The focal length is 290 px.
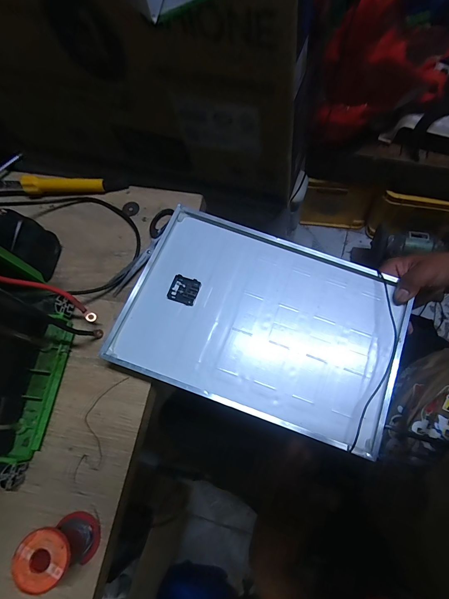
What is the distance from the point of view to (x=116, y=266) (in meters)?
0.47

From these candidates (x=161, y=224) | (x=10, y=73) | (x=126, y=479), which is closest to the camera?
(x=126, y=479)

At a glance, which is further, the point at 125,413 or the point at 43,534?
the point at 125,413

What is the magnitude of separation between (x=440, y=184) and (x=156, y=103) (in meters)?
0.88

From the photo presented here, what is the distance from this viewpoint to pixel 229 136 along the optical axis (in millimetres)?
557

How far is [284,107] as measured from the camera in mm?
480

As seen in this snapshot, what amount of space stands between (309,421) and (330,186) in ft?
3.24

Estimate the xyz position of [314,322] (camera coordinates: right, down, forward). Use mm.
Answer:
(121, 33, 366)

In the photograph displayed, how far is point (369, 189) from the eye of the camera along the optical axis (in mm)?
1046

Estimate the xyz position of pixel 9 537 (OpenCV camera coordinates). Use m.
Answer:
(-0.239, 0.274, 0.349)

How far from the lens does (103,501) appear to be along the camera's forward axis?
0.34m

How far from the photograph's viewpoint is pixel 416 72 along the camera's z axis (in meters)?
0.71

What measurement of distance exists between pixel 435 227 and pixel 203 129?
990mm

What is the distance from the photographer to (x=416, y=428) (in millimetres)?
288

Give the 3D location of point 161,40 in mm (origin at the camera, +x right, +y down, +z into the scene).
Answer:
(-79, -355, 472)

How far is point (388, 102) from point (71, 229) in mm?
853

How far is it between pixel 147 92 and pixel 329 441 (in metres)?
0.61

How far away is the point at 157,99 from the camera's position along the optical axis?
1.827 feet

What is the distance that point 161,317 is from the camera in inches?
15.61

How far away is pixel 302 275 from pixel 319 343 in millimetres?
95

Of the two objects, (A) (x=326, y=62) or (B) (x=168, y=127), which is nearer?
(B) (x=168, y=127)

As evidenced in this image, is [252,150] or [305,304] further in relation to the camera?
[252,150]

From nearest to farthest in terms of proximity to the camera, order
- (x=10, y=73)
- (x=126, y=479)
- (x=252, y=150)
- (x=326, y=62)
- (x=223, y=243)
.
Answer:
1. (x=126, y=479)
2. (x=223, y=243)
3. (x=252, y=150)
4. (x=10, y=73)
5. (x=326, y=62)
